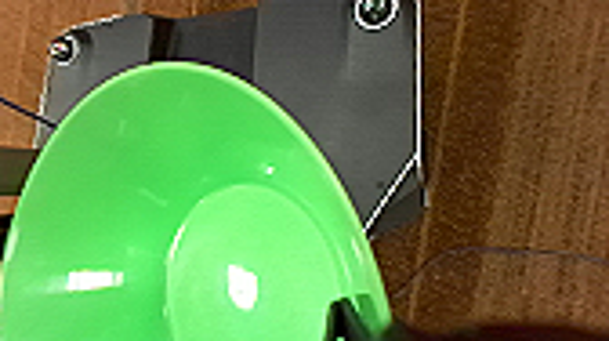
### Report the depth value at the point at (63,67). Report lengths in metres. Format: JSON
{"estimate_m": 0.574}

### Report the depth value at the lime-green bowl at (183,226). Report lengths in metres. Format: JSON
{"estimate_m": 0.192}

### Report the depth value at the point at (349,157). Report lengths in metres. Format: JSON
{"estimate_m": 0.420}

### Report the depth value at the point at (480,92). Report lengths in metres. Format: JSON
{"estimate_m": 0.641}

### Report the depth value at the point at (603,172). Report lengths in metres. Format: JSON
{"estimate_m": 0.584}

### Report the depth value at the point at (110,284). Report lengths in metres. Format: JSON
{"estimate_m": 0.179}

